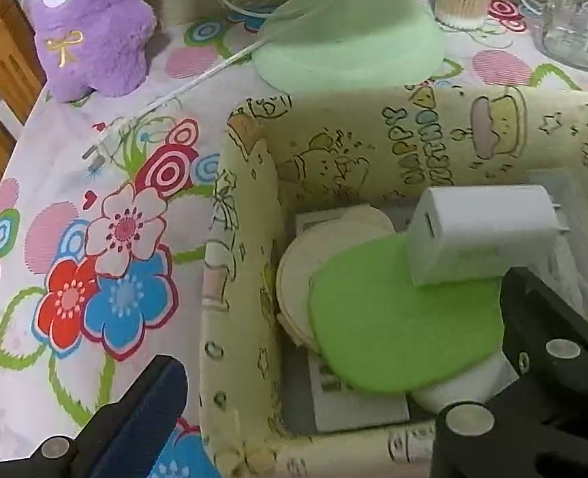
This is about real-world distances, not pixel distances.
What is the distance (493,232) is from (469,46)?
268 mm

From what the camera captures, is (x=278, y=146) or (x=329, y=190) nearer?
(x=278, y=146)

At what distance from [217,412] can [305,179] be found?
5.38 inches

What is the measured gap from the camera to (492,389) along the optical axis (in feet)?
0.551

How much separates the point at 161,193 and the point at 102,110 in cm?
14.2

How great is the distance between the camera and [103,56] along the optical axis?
12.83 inches

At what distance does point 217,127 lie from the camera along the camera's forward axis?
1.050 feet

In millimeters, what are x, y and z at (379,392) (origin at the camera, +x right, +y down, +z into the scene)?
(35, 64, 165)

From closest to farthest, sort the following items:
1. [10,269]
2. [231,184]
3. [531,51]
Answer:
[231,184] → [10,269] → [531,51]

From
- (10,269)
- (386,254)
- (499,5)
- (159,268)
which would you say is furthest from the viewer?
(499,5)

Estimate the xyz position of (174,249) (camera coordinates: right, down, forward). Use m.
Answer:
(-0.080, 0.007, 0.270)

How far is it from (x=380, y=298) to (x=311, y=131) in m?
0.085

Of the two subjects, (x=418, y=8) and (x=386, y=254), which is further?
(x=418, y=8)

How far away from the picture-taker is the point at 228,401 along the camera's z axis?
5.06 inches

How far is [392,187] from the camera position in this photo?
22.6cm

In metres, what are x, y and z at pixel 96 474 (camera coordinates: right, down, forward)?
(-0.041, 0.045, 0.067)

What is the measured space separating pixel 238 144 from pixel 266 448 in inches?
4.81

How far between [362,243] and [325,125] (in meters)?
0.061

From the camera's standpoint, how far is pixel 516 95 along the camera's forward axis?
0.172 metres

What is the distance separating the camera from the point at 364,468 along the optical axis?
107 mm

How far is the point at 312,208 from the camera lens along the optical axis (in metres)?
0.244

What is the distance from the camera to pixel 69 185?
31.8 centimetres

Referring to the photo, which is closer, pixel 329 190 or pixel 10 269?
pixel 329 190
